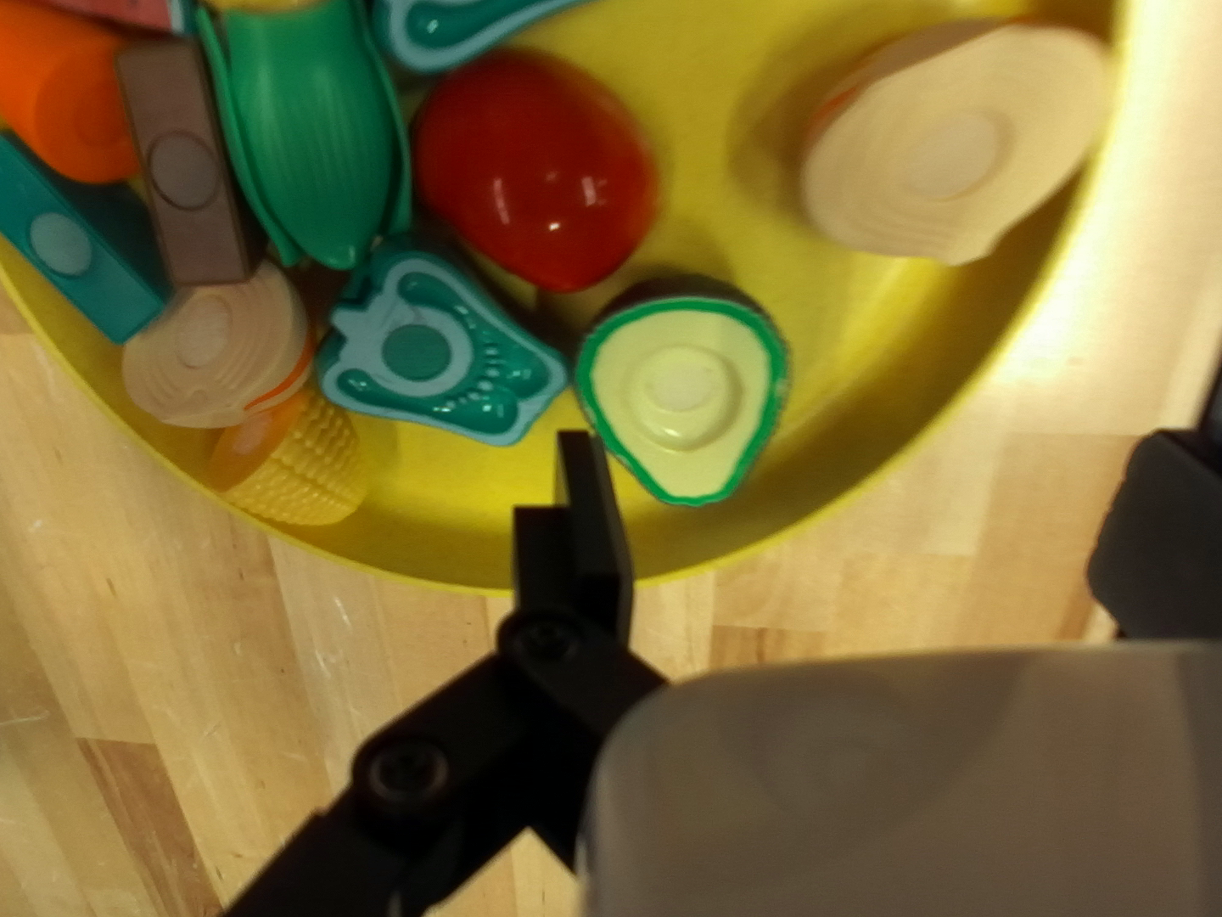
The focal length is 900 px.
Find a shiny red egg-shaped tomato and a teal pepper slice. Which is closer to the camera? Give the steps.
Shiny red egg-shaped tomato: at (535, 165), depth ≈ 18.9 cm
Teal pepper slice: at (436, 356), depth ≈ 21.8 cm
Comparison: 18.9 < 21.8
Closer to the camera: shiny red egg-shaped tomato
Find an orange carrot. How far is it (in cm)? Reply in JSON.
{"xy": [42, 83], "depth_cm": 18.9}
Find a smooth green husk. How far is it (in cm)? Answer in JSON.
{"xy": [316, 126], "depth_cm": 18.8}
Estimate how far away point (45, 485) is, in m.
0.295
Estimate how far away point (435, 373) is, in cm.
22.1
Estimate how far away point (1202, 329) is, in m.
0.213
